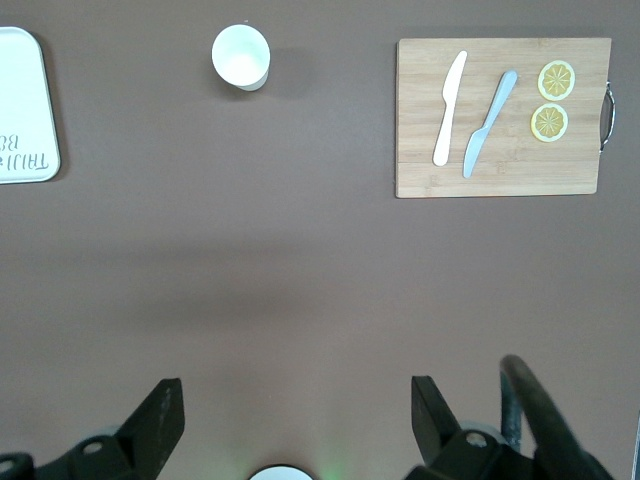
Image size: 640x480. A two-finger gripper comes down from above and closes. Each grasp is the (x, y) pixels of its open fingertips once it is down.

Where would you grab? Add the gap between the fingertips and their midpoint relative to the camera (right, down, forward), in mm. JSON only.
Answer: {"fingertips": [[220, 82], [274, 52]], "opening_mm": 90, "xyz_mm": [-110, -253, 560]}

